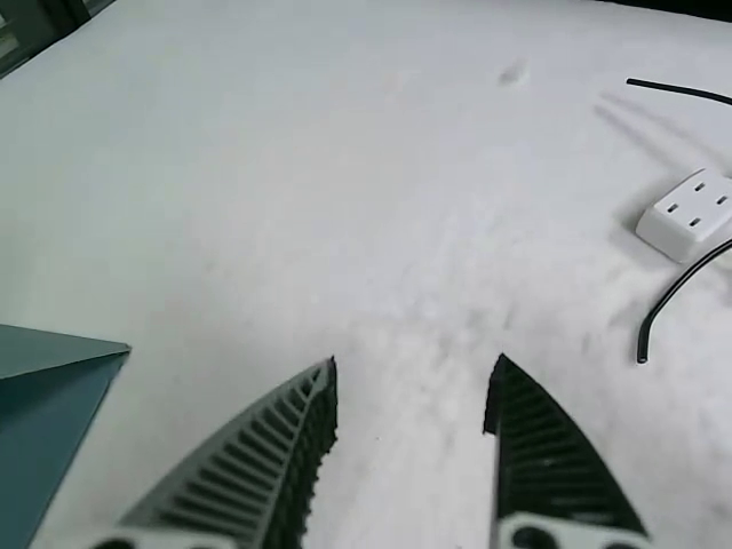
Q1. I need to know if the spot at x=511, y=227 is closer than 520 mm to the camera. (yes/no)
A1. yes

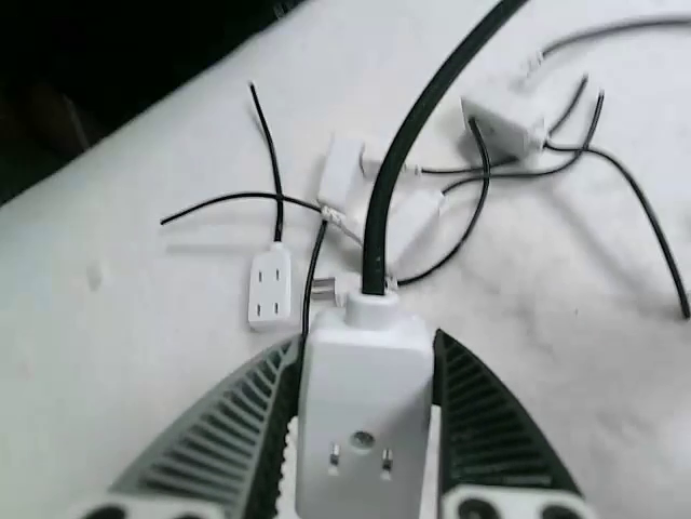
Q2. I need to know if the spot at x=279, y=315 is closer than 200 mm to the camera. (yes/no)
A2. no

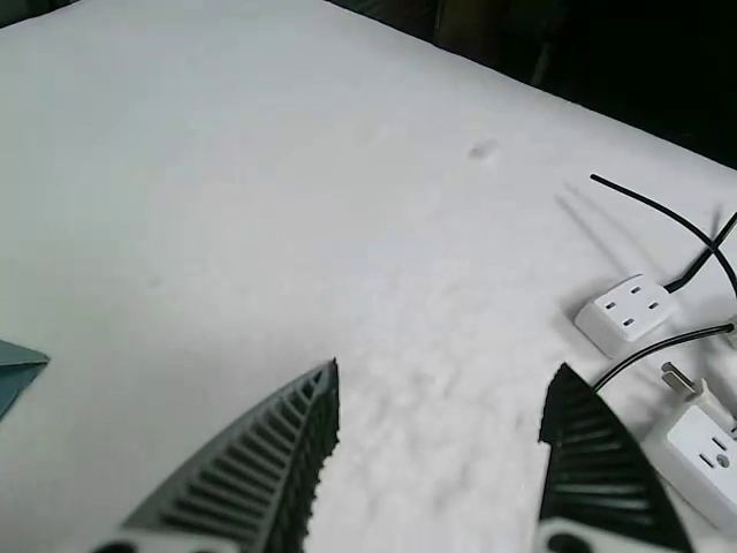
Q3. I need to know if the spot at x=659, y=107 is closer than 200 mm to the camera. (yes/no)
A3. no

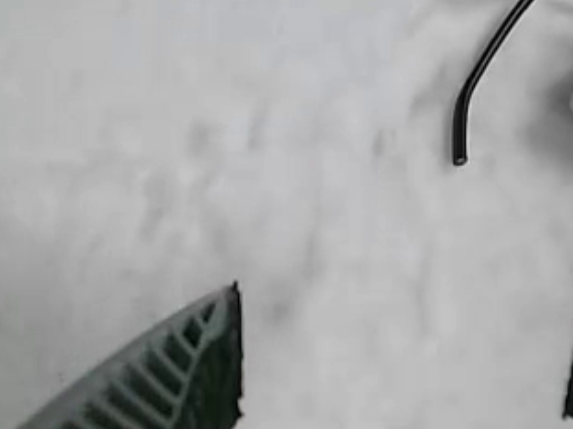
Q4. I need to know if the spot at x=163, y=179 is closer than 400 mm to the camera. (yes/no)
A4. yes

